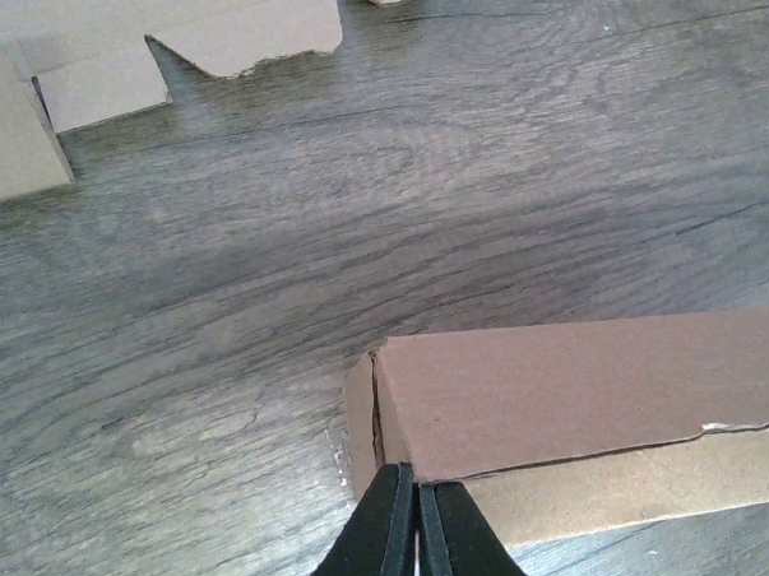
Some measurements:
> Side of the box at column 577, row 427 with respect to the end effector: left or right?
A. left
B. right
B. right
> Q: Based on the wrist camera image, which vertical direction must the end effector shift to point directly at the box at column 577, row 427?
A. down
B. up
B. up
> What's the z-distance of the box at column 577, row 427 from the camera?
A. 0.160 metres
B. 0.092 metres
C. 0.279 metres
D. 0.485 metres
B. 0.092 metres
